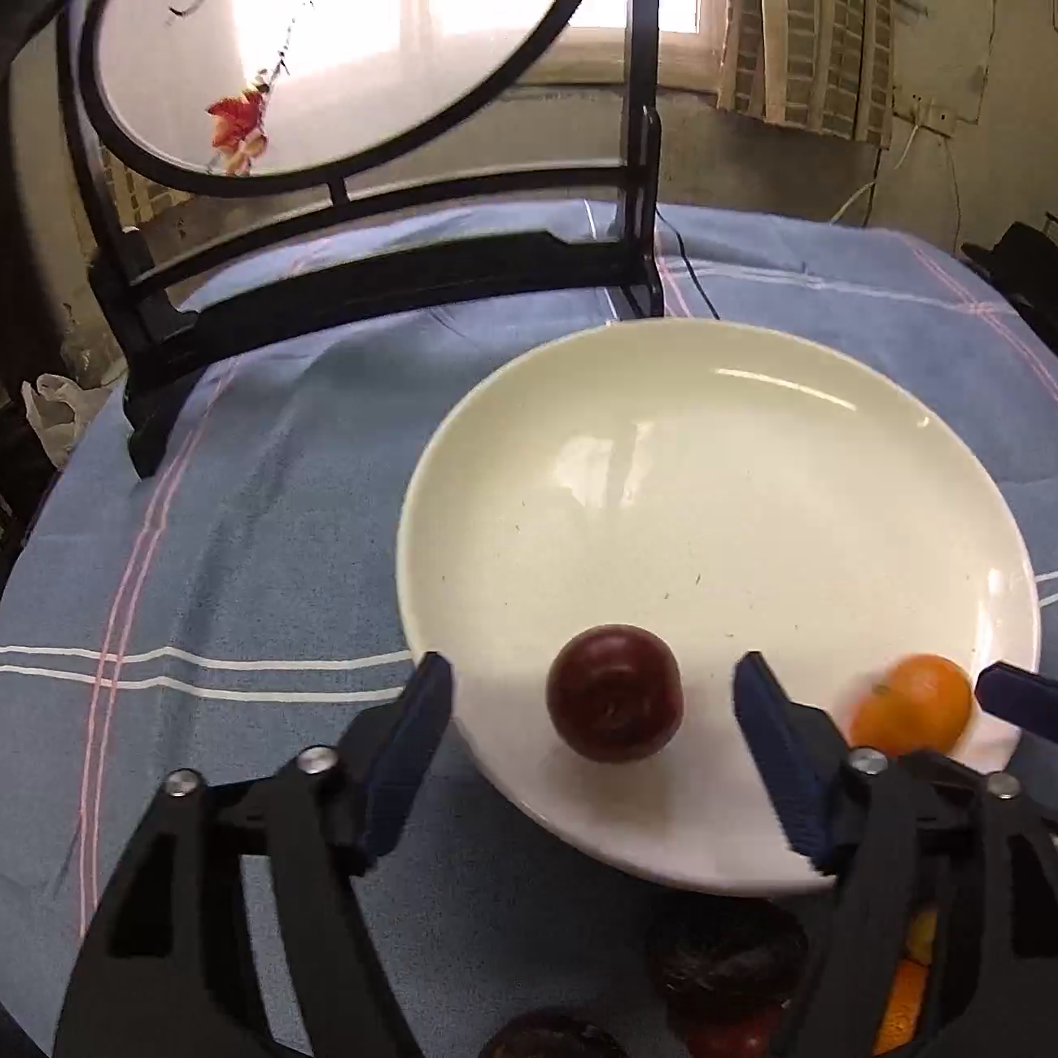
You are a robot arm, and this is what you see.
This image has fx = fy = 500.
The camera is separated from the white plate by 210 millimeters.
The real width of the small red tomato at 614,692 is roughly 35 millimeters.
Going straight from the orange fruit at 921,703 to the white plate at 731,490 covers 122 millimeters.
